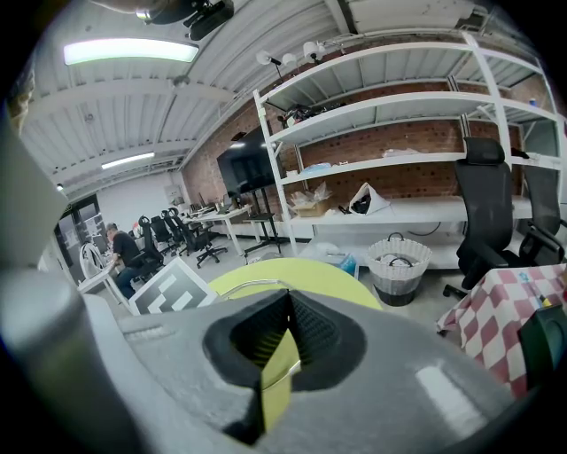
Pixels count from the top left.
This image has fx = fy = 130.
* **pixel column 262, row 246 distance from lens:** 2.31 m
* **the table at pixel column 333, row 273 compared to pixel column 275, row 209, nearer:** the table at pixel column 333, row 273
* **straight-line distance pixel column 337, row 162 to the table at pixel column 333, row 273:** 1.55 m
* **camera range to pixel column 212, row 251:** 2.42 m
